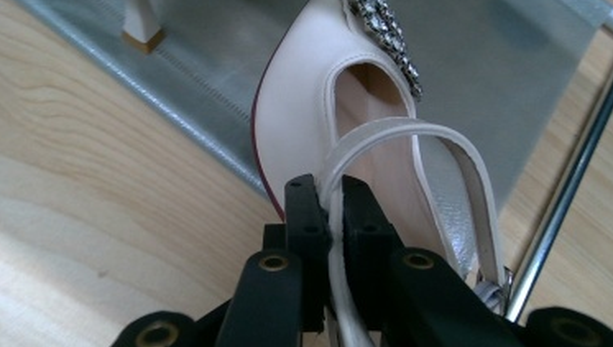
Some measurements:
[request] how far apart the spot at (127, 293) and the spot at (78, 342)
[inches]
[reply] 1.0
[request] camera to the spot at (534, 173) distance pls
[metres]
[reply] 0.223
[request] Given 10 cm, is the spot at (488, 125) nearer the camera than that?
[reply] no
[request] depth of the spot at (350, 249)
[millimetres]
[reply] 81
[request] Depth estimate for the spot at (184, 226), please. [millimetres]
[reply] 168
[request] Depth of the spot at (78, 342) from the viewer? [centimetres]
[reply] 14.6
